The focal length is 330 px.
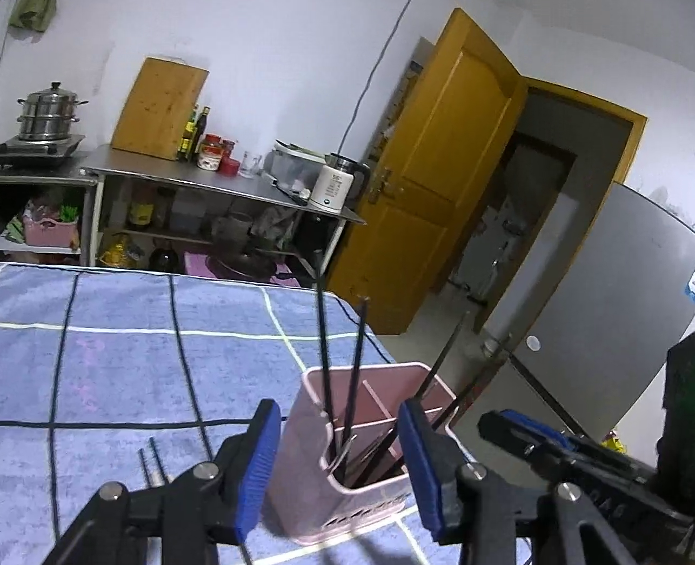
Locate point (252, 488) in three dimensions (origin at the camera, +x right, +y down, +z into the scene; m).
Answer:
(-0.025, 0.053, 0.072)

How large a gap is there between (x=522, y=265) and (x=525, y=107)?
66.44 inches

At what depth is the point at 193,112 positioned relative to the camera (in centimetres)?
122.3

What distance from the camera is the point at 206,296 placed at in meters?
0.493

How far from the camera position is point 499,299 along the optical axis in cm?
292.7

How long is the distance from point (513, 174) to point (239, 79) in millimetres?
3004

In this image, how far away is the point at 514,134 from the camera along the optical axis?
289.1cm

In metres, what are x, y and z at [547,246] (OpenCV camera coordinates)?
(1.763, -0.366, 2.553)

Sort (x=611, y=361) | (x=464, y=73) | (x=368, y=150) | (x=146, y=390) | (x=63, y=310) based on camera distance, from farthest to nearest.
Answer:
(x=368, y=150) > (x=464, y=73) > (x=611, y=361) > (x=63, y=310) > (x=146, y=390)

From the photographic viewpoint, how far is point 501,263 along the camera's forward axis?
3.813 meters

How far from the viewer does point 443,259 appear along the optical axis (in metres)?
2.076

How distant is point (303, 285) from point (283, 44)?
47.59 inches

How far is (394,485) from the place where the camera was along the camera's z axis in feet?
0.733

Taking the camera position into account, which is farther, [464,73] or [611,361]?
[464,73]

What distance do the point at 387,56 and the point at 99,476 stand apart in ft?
6.512

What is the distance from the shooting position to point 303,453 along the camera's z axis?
22.5 cm

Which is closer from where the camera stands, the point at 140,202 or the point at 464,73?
the point at 140,202

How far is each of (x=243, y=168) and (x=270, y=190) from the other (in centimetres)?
21.0

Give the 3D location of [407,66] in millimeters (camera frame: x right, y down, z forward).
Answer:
(344, -1250, 1596)

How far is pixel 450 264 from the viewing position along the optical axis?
3.411m

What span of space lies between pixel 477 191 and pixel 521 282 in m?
1.276

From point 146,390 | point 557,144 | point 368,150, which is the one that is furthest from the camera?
point 557,144

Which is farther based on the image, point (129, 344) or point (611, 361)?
point (611, 361)
